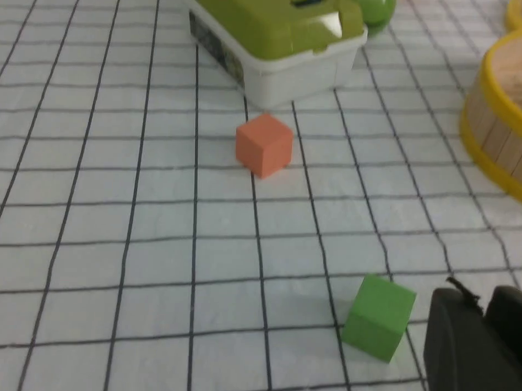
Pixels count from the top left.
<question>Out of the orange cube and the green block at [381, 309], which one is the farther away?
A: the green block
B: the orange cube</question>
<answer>B</answer>
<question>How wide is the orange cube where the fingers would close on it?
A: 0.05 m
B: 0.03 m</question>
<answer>A</answer>
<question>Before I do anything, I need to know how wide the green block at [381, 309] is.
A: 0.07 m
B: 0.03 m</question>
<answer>B</answer>
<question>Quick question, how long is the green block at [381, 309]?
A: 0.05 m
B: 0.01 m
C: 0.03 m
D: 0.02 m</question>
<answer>A</answer>
